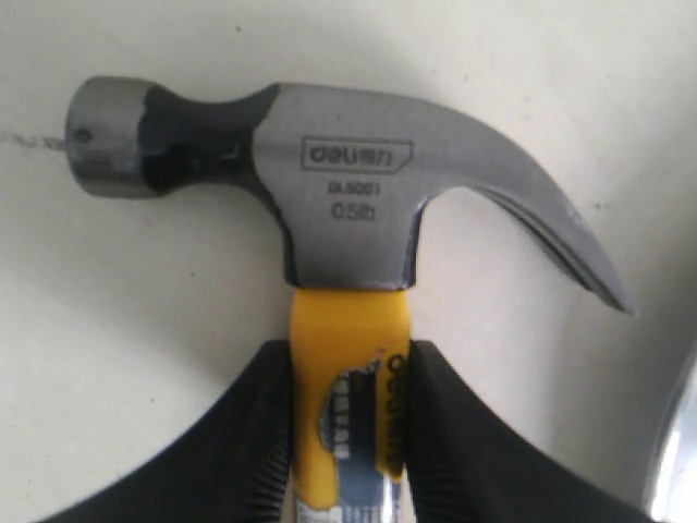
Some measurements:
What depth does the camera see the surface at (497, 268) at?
4.7 in

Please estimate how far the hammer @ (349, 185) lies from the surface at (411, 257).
0.7 in

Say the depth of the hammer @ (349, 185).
3.6 in

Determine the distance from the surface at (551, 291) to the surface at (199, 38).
3.7 in

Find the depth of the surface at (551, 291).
4.7 in

